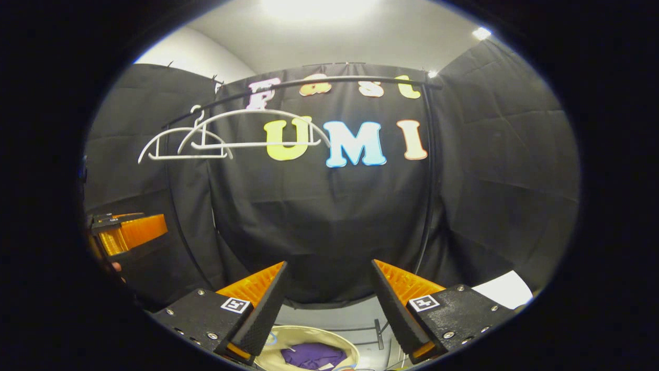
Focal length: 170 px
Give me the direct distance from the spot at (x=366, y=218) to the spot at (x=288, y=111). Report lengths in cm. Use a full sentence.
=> Between the spot at (x=366, y=218) and the spot at (x=288, y=111), the distance is 88.1 cm.
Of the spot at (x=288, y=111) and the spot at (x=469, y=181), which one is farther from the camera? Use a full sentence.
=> Comparing the spot at (x=469, y=181) with the spot at (x=288, y=111), the object at greater depth is the spot at (x=288, y=111).
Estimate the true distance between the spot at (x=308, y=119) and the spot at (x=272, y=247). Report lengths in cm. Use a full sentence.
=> The estimated distance from the spot at (x=272, y=247) to the spot at (x=308, y=119) is 87.6 cm.
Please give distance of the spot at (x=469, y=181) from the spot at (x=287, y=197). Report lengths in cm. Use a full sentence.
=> From the spot at (x=469, y=181) to the spot at (x=287, y=197) it is 97.3 cm.
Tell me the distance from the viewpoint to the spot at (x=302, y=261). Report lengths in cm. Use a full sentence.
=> The picture puts the spot at (x=302, y=261) at a depth of 83.6 cm.
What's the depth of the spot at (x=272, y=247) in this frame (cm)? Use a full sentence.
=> Judging by eye, the spot at (x=272, y=247) is 83.7 cm from the camera.
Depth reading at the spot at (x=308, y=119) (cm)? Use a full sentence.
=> The spot at (x=308, y=119) sits 95.7 cm from the camera.
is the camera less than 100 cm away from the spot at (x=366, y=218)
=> yes
